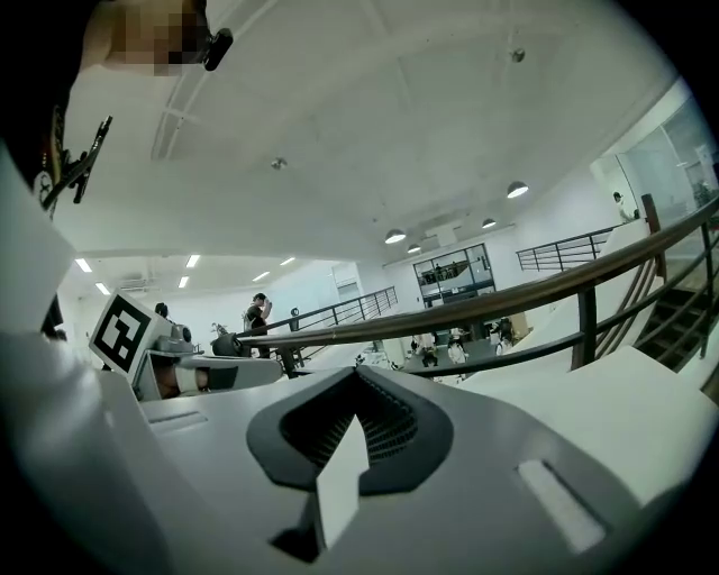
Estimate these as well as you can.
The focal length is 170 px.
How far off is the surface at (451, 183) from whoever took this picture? Estimated at 4.06 meters.
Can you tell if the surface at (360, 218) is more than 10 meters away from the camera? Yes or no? No.
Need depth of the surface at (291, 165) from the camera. 2.55 meters.
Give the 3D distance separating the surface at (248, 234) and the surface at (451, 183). I get 5.15 meters.
